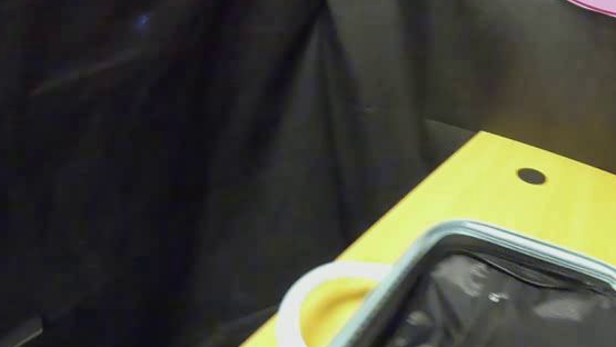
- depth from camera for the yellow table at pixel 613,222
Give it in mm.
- Roughly 370 millimeters.
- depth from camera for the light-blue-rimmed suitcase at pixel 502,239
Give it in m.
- Roughly 0.278 meters.
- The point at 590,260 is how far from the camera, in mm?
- Roughly 232 millimeters.
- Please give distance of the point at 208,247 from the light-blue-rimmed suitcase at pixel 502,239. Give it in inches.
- Roughly 24.1 inches.
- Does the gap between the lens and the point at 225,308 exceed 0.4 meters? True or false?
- True.
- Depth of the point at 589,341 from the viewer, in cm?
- Roughly 18.0 centimeters.
